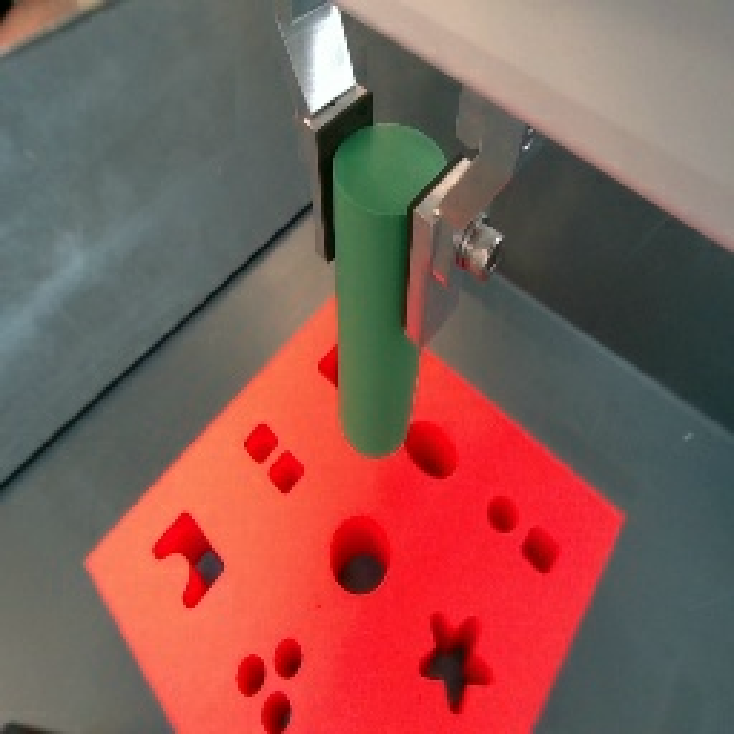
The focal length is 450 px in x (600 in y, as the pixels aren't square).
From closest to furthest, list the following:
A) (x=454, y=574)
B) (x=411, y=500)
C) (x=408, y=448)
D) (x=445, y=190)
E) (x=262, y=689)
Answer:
(x=445, y=190), (x=262, y=689), (x=454, y=574), (x=411, y=500), (x=408, y=448)

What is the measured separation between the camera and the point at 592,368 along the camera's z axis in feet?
1.23

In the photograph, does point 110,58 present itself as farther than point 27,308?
Yes

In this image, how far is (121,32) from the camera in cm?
39.5

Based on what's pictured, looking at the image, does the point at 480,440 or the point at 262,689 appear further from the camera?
the point at 480,440

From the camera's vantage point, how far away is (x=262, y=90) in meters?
0.46

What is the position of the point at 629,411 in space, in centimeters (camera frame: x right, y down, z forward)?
(21.5, 2.7, 35.2)

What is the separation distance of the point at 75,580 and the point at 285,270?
0.837 feet

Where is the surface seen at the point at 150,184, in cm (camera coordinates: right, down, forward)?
(-18.8, -12.3, 40.1)

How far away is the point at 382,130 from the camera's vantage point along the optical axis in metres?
0.14

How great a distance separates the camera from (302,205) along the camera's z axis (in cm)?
47.4

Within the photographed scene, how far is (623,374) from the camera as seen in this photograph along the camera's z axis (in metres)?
0.37

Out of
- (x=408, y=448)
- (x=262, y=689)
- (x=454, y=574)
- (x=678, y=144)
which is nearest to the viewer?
(x=678, y=144)

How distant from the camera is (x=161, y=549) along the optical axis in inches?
10.61

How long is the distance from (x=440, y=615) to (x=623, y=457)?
0.616 ft

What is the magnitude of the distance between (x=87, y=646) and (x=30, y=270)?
223 millimetres

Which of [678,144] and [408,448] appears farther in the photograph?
[408,448]

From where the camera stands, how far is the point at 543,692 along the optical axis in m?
0.22

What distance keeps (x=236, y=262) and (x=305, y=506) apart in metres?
0.23

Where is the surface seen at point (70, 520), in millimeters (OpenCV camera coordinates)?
(-212, 85, 325)

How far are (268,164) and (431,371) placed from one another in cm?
25.6

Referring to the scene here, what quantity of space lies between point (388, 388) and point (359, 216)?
0.183 ft

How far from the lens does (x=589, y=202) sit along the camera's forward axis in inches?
13.53
